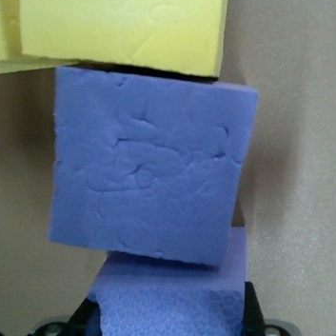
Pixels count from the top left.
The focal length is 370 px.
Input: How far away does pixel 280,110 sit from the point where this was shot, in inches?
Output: 6.3 inches
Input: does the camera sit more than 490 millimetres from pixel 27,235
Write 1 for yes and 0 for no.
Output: 0
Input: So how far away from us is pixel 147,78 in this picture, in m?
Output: 0.109 metres
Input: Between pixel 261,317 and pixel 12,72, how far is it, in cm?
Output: 15.1 centimetres
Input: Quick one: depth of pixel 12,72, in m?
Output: 0.177 metres
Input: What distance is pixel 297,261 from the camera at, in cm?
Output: 17.7 centimetres
